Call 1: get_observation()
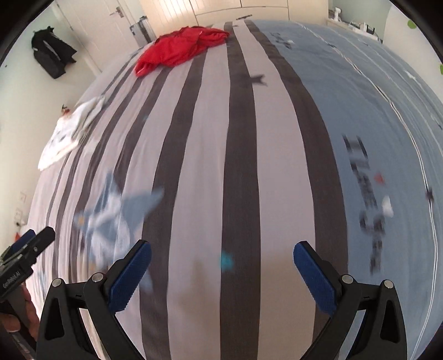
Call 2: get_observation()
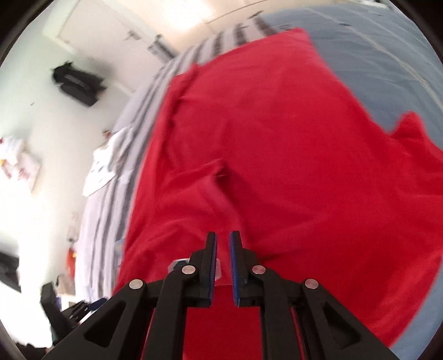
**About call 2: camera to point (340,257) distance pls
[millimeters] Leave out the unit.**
129

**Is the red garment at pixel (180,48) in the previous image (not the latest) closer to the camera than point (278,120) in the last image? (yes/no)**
No

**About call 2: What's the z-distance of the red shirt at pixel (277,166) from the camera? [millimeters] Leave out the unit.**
195

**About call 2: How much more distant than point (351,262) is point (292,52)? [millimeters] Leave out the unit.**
130

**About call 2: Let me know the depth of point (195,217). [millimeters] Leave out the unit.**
219

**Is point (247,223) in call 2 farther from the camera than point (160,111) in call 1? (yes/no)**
No

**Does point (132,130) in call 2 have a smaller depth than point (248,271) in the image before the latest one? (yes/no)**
No

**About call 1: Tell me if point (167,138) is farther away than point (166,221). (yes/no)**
Yes

